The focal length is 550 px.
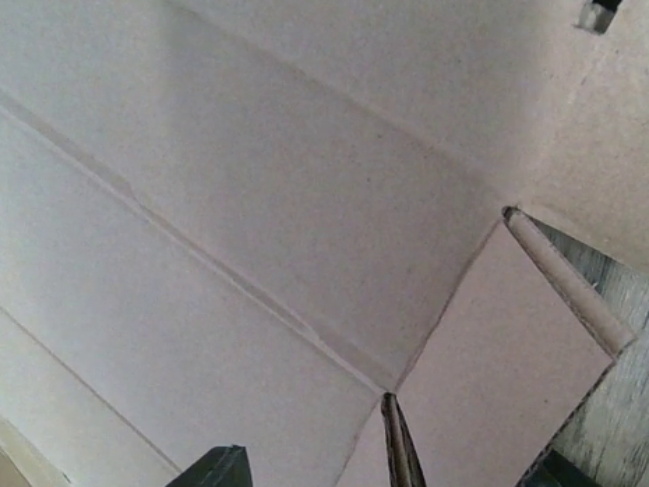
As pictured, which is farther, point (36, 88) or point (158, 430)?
point (158, 430)

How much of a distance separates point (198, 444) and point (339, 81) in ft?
0.39

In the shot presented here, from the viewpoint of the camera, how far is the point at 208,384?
15.5 cm

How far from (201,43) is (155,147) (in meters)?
0.03

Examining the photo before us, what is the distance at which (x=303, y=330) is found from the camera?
0.13 metres

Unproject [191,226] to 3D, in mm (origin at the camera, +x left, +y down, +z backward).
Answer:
(32, -4, -138)

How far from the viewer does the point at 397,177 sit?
101 millimetres

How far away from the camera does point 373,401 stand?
0.12m

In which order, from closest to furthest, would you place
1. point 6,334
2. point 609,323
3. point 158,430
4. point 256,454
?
point 609,323 < point 256,454 < point 158,430 < point 6,334

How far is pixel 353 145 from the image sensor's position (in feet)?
0.34

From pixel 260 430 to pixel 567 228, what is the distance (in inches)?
3.89

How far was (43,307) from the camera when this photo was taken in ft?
0.64

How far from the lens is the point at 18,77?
161 mm

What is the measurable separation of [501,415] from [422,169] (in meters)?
0.04

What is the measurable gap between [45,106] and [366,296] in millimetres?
106

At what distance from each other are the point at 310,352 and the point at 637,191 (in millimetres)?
78

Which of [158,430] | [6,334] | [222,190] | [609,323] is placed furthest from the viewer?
[6,334]

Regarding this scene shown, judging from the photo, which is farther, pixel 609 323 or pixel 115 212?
pixel 115 212

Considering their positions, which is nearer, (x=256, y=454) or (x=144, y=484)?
(x=256, y=454)

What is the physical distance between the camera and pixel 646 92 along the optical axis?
2.92 inches

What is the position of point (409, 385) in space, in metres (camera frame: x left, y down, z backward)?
(-0.017, 0.029, -0.109)

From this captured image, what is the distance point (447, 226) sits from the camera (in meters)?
0.10

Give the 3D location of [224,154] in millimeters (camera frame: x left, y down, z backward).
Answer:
(22, -19, -124)
